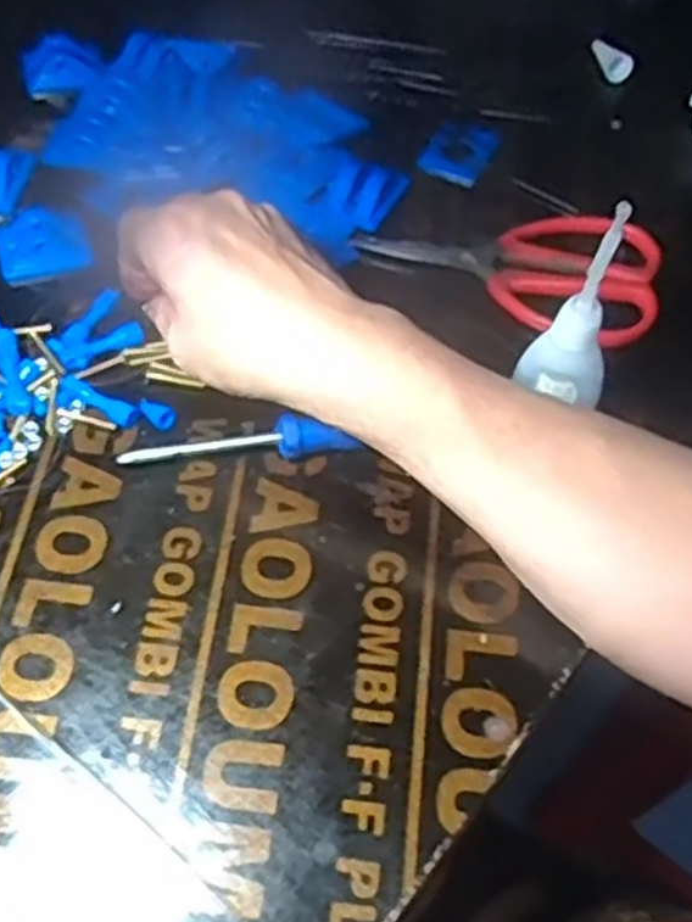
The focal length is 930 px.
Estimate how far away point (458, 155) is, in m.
0.48
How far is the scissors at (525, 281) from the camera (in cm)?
44.7
